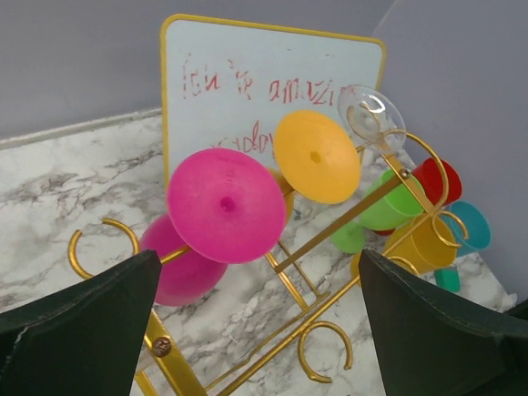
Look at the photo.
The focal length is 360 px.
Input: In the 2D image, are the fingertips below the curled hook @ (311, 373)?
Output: no
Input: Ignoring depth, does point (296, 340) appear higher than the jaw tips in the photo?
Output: no
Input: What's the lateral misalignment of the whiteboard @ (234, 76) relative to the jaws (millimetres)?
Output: left 48 mm
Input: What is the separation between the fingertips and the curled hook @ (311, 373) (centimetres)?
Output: 9.7 cm
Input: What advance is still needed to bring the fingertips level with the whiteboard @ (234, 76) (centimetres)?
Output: 36.9 cm
